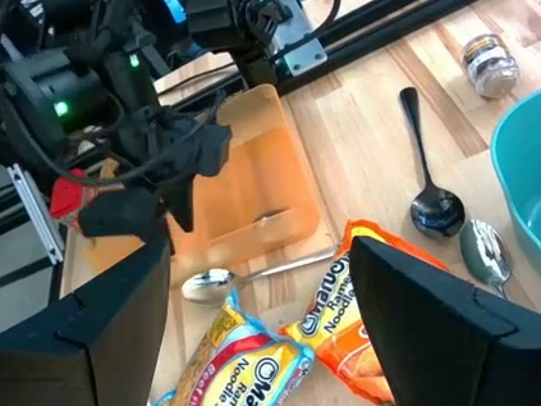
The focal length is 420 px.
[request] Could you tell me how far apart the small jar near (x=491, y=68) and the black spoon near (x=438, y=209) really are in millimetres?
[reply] 155 millimeters
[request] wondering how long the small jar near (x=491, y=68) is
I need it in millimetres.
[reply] 65 millimeters
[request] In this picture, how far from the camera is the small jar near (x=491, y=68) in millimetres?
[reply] 401 millimeters
